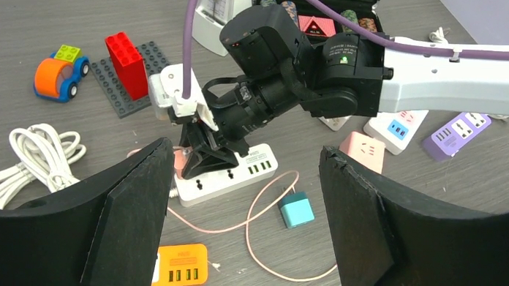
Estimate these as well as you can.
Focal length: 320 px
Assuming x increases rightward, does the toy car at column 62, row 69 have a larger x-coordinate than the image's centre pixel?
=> no
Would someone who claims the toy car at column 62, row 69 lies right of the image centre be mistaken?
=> yes
